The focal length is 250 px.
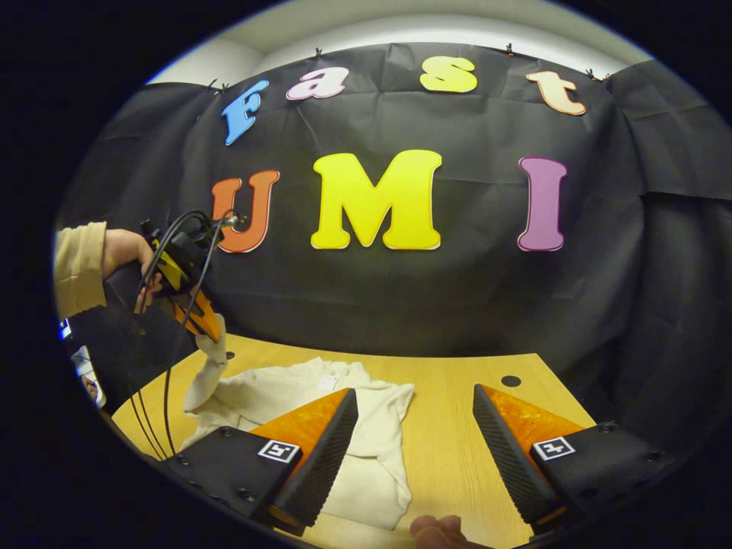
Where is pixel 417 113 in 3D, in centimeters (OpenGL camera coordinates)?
(12.2, 55.7, -57.7)

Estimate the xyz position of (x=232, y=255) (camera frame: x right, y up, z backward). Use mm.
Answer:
(-475, 75, -768)

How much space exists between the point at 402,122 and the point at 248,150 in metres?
0.533

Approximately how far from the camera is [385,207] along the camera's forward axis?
63.0 centimetres

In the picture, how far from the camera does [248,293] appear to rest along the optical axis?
78.6 cm

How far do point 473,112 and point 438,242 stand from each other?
0.490m

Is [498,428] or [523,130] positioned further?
[523,130]

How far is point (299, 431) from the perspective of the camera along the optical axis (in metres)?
0.088

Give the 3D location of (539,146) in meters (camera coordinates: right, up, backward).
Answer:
(0.479, 0.443, -0.488)

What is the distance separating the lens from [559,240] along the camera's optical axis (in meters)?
0.523

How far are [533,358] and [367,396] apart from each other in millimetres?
516

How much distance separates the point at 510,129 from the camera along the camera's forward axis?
0.508 m

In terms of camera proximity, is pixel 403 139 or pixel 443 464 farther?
pixel 403 139

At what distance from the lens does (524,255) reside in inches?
22.12

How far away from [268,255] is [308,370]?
40.9 centimetres

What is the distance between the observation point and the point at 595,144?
41.0 cm

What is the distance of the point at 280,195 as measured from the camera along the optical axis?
695 mm

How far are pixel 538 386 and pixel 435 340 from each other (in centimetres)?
33.9

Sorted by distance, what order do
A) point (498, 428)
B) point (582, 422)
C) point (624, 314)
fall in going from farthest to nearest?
point (624, 314), point (582, 422), point (498, 428)

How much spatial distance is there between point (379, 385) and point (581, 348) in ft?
2.280

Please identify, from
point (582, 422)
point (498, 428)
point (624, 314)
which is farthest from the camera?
point (624, 314)

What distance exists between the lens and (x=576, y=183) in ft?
1.540

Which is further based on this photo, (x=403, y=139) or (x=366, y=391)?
(x=403, y=139)
